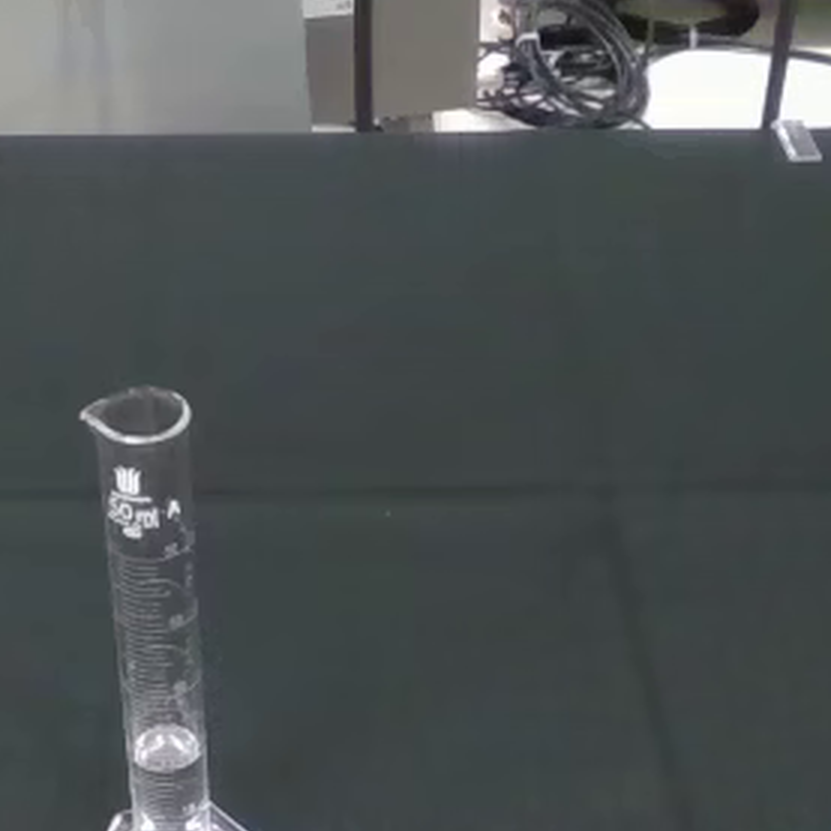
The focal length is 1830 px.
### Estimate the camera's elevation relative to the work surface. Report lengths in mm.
499 mm

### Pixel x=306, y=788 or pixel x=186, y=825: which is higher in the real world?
pixel x=186, y=825

